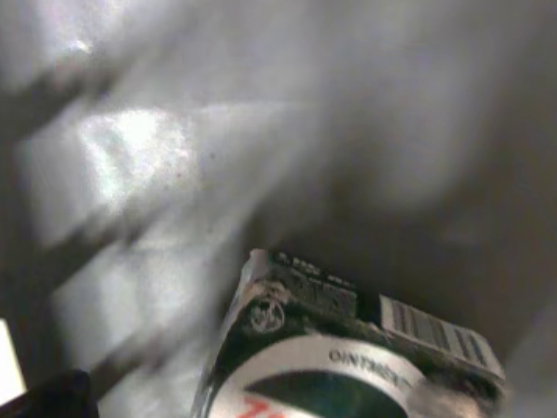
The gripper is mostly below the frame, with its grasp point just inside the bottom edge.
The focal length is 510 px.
Operator: The black barcode: left or right of the hand?
Robot: right
Operator: Teleop check — nudging the hand 0.5 inches forward, would it still be short of the black barcode? Write 1 for yes and 0 for no.
Robot: 1
Operator: The gripper tips — how far from the teal packet?
Robot: 0.4 inches
